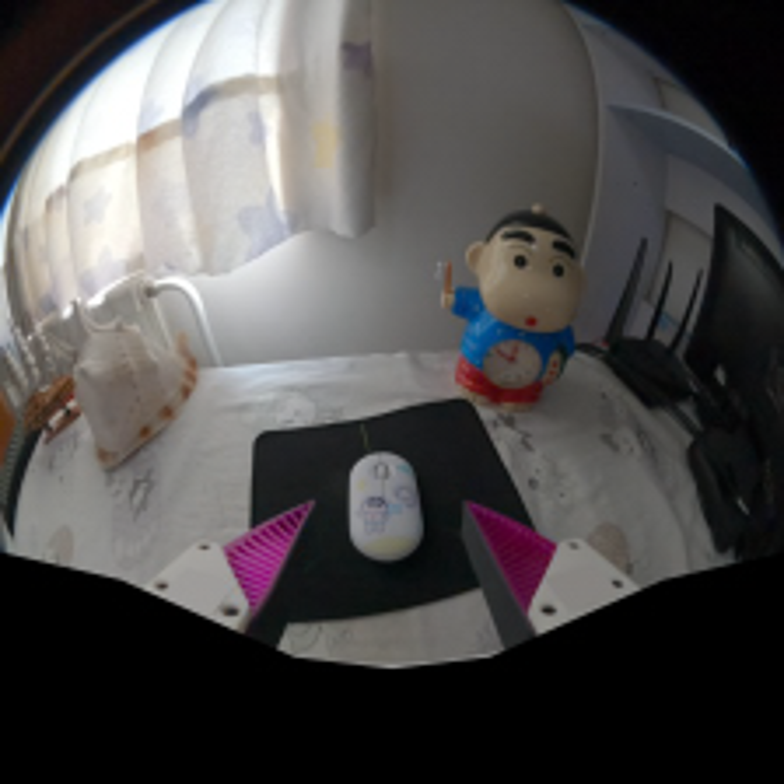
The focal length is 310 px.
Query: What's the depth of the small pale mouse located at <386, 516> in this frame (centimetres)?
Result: 22.9 centimetres
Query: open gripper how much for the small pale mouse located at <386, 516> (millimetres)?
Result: 55 millimetres
